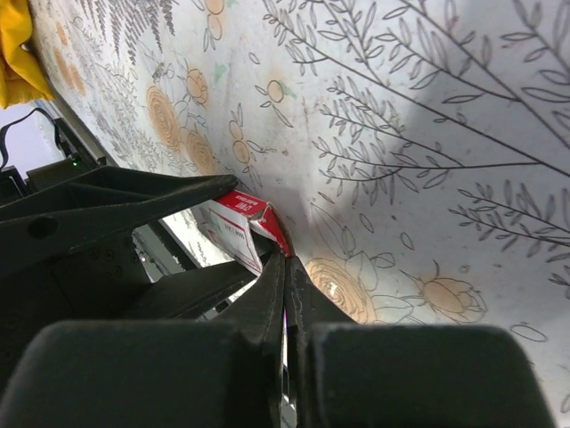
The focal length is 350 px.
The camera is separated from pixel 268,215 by 0.148 m.
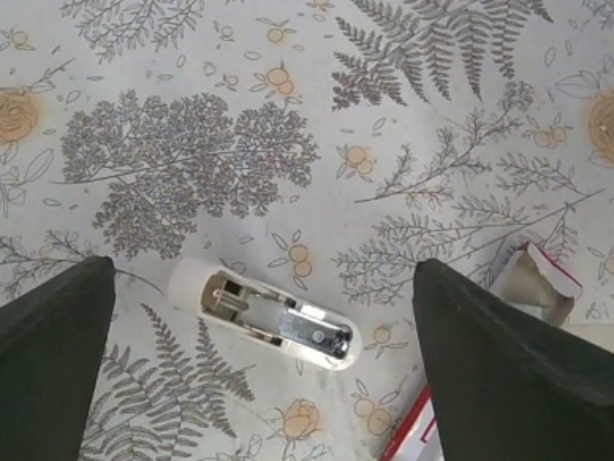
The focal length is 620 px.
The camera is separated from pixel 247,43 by 0.328 m.
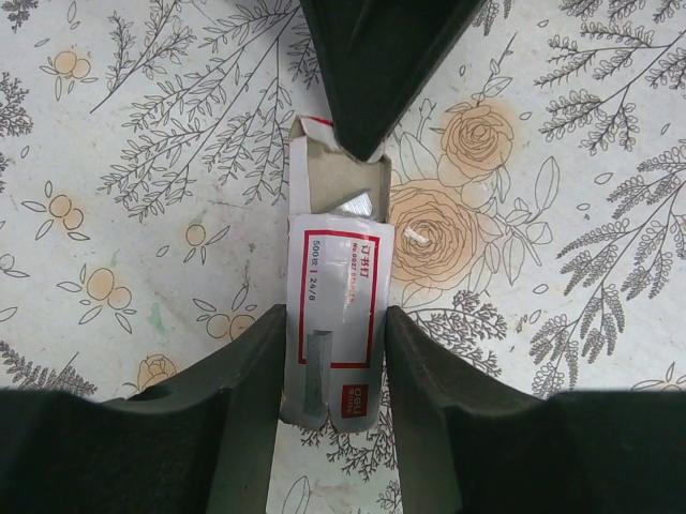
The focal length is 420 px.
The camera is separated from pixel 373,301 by 0.135 m.
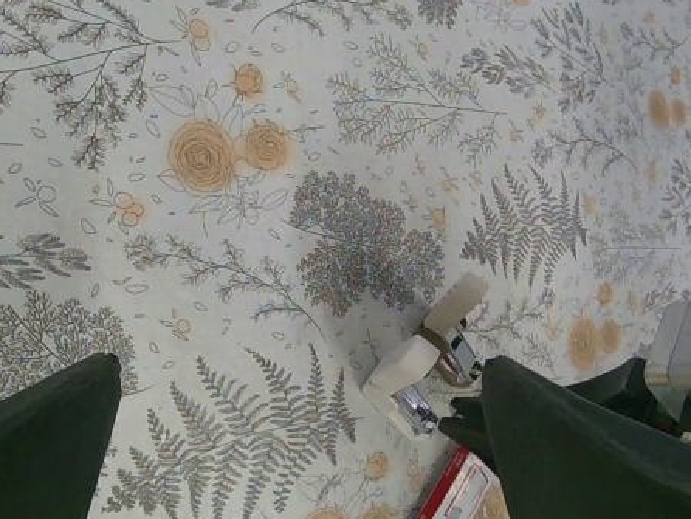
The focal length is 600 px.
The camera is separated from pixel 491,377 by 0.143 m.
